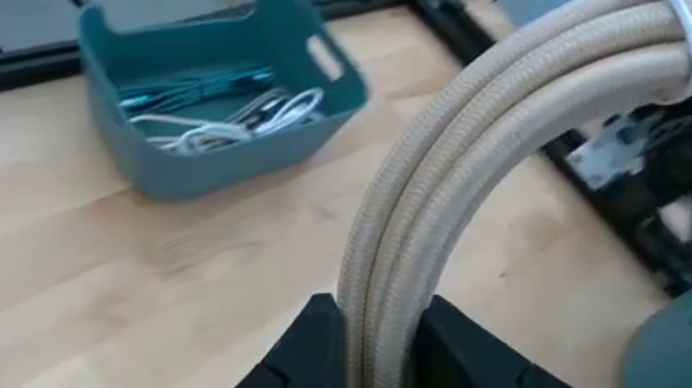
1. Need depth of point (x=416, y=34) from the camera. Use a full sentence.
Point (x=416, y=34) sits 68.7 cm from the camera.
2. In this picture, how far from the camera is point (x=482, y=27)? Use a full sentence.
Looking through the camera, point (x=482, y=27) is about 73.7 cm away.
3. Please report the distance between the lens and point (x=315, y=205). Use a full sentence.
From where the picture was taken, point (x=315, y=205) is about 46.5 cm away.
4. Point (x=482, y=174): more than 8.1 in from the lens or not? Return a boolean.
False
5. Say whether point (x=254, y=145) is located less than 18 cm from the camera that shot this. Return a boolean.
False
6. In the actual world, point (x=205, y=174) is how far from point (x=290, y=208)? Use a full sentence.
Taking depth into account, point (x=205, y=174) and point (x=290, y=208) are 9.0 cm apart.
